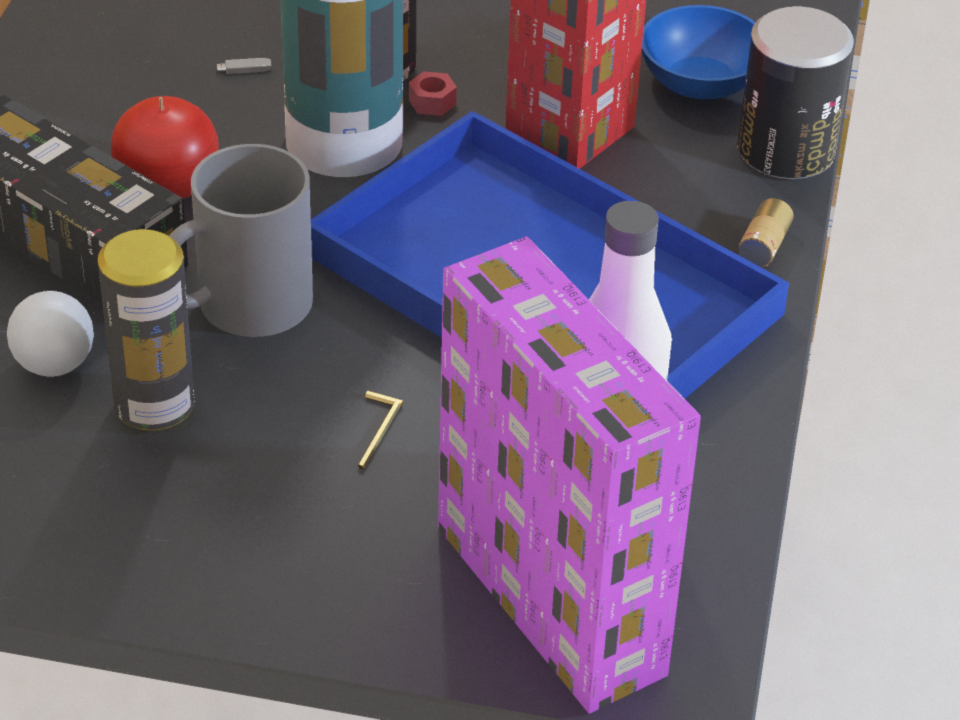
From where this photo was taken, how far away is the can at column 147, row 329 in meters? about 1.47 m
Give me the range from the camera to the spot at pixel column 192, row 43. (Unit: meters) about 1.86 m
Has the spot at pixel column 835, row 444 got more than 2 m of space between it and the camera? yes
Of the bowl at column 698, row 50 and the mug at column 254, row 249, which sits deeper in the scene? the bowl
